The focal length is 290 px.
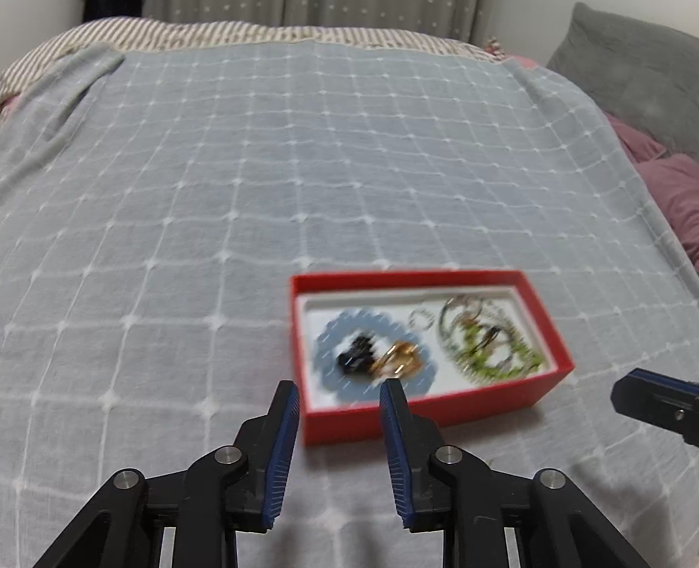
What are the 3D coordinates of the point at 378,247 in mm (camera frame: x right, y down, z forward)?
(28, -36, 330)

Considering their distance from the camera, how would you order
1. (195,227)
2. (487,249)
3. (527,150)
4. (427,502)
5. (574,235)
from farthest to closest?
1. (527,150)
2. (574,235)
3. (487,249)
4. (195,227)
5. (427,502)

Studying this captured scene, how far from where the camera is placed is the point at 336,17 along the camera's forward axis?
1614mm

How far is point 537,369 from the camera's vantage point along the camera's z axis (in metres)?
0.207

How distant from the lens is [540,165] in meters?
0.573

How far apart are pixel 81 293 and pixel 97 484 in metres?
0.175

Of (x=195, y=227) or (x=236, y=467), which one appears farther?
(x=195, y=227)

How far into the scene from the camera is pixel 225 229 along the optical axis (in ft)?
1.047

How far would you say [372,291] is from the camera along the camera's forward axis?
0.227 metres

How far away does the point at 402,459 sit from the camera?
0.078 m

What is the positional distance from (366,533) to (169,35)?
1031 mm

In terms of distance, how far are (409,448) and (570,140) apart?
0.760 m

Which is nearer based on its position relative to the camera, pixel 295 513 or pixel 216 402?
pixel 295 513

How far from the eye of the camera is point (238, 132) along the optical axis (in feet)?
1.655

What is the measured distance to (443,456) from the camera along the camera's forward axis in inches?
2.88

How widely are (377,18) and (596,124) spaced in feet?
5.658

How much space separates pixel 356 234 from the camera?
1.115 ft

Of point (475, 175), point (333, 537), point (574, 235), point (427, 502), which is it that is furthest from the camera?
point (475, 175)

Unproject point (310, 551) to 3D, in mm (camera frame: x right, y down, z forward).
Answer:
(-21, 146, 143)

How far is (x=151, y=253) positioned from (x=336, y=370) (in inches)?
8.70

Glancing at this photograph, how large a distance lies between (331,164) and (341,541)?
0.428 metres

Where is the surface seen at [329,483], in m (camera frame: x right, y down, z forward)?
(-0.011, 0.117, 0.175)

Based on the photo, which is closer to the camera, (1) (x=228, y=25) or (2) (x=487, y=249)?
(2) (x=487, y=249)
